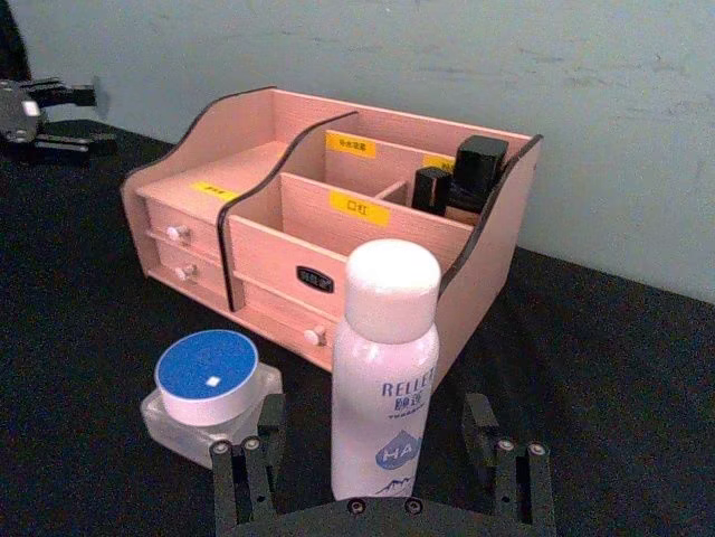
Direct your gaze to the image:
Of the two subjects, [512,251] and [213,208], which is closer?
[213,208]

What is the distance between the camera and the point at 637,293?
400 millimetres

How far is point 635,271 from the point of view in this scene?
1.409 ft

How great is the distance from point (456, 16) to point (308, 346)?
0.335 meters

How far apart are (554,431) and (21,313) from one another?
0.406m

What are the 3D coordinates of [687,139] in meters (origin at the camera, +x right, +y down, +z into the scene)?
(0.276, -0.107, 0.362)

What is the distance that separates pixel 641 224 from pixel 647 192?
3.1 cm

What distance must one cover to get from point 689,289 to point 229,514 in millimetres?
459

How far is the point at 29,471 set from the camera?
243mm

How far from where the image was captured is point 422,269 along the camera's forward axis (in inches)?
6.19

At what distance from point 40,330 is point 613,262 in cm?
51.5

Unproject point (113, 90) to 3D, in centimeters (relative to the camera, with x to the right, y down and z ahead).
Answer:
(-41.6, -30.8, 75.2)

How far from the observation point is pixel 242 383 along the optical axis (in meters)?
0.227

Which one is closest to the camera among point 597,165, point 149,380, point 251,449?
point 251,449

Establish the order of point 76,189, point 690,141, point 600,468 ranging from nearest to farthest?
1. point 600,468
2. point 690,141
3. point 76,189

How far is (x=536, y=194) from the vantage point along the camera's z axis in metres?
0.449

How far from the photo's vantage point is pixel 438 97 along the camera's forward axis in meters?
0.459

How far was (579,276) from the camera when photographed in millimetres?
421

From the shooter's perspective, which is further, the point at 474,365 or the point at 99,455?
the point at 474,365

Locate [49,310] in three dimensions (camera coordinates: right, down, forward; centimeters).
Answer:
(-24.9, 3.4, 35.6)

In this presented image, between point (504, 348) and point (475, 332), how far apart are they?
25 mm

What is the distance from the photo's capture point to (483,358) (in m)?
0.324
